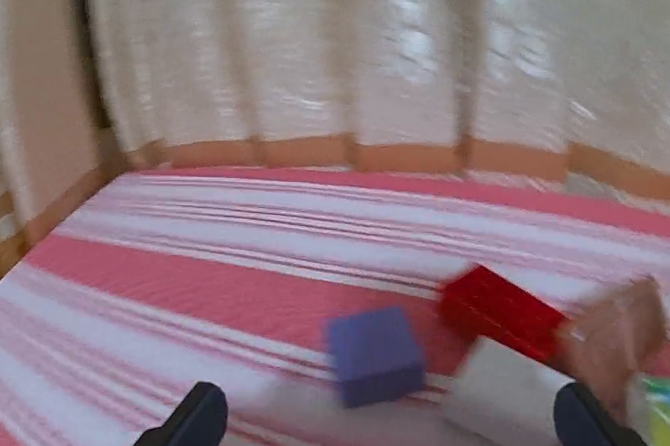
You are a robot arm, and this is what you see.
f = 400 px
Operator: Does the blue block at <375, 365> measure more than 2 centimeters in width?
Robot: Yes
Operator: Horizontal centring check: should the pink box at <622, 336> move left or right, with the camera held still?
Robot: Left
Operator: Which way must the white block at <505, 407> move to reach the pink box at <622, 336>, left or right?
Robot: Right
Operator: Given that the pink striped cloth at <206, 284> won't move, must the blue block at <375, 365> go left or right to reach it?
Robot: Left
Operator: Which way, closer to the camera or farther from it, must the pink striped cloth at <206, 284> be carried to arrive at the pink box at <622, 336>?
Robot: Closer
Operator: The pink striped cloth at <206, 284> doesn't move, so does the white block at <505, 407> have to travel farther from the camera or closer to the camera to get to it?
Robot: Farther
